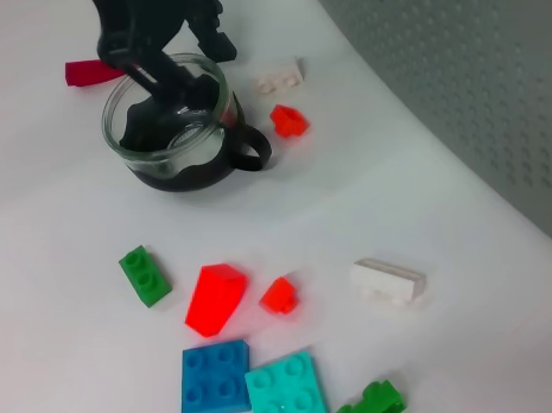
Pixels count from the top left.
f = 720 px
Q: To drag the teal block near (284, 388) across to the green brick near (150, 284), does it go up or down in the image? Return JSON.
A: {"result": "up"}
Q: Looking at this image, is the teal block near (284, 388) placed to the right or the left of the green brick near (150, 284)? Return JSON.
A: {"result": "right"}
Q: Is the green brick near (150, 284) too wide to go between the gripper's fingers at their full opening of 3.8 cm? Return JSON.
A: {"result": false}
